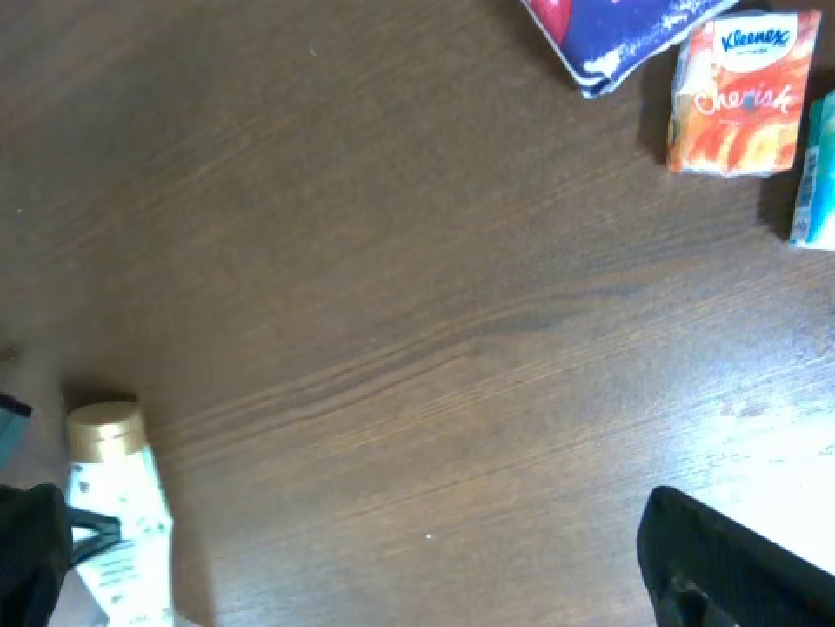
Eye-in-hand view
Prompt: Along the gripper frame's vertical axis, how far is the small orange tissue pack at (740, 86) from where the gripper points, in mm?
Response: Up 58mm.

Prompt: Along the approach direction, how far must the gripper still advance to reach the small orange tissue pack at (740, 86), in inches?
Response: 9in.

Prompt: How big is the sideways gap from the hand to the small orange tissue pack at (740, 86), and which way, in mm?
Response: Right 194mm.

